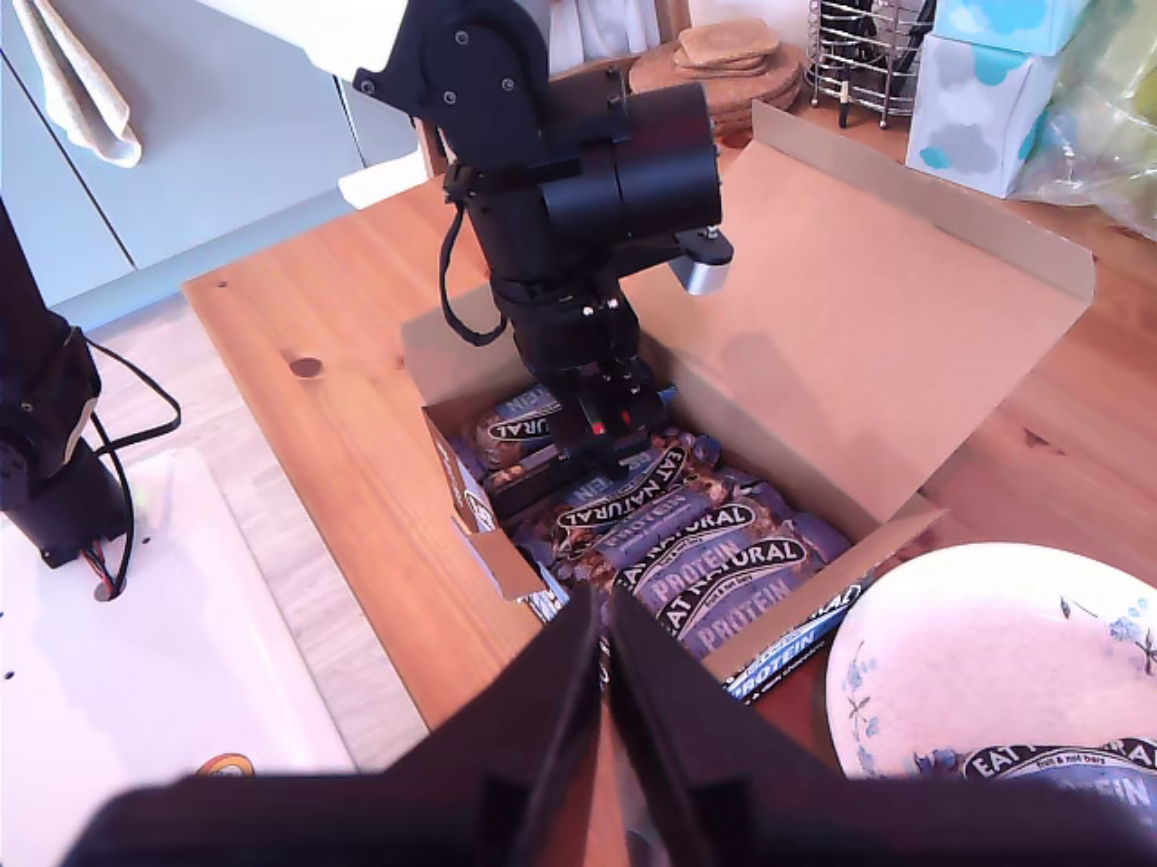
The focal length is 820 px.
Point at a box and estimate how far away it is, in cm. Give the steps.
Pixel: (982, 98)
Edge pixels: (915, 107), (1038, 129)
Size in the image = √((1038 - 915)² + (129 - 107)²) = 125 px
Actual size ≈ 10.1 cm
Distance from the camera = focal length × actual size / size in the image = 820 × 10.1 / 125 = 66.3 cm
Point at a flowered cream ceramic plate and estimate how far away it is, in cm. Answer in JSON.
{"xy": [982, 645], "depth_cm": 42.6}
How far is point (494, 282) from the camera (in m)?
0.397
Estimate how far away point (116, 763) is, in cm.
44.8
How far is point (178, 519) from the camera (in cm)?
56.7
